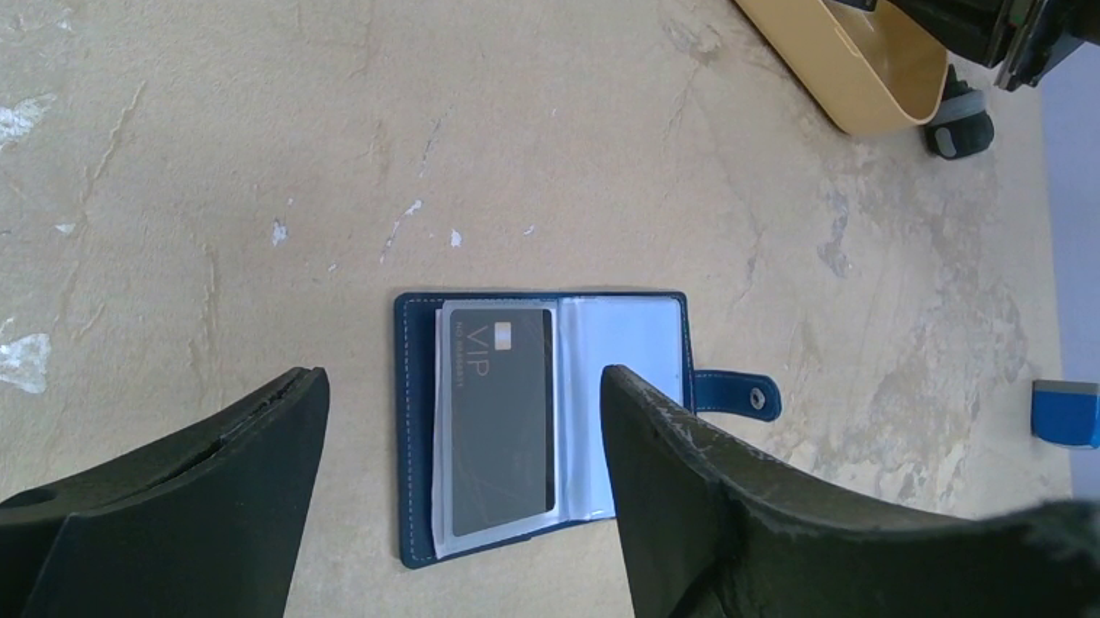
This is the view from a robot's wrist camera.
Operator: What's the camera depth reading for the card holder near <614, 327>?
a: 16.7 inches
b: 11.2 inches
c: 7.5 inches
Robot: b
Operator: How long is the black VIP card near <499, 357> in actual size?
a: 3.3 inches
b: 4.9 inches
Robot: a
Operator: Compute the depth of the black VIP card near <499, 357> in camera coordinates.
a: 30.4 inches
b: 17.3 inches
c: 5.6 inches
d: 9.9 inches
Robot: d
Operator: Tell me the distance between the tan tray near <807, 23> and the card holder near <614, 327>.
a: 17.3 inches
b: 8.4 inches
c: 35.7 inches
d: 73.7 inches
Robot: b
